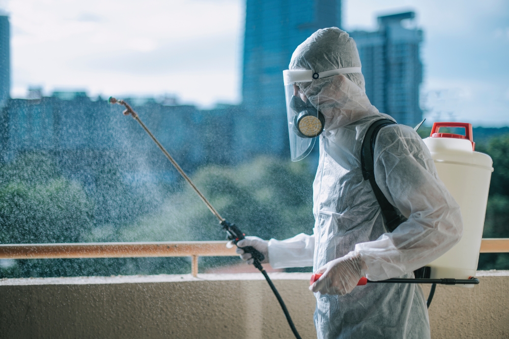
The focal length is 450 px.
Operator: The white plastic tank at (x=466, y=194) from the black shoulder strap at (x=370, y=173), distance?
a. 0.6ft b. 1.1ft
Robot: b
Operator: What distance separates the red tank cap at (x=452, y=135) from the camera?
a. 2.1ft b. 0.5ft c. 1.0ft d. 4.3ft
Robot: d
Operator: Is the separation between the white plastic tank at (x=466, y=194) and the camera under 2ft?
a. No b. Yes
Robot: a
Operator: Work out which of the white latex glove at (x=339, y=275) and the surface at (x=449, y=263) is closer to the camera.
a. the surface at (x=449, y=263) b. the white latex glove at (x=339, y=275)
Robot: b
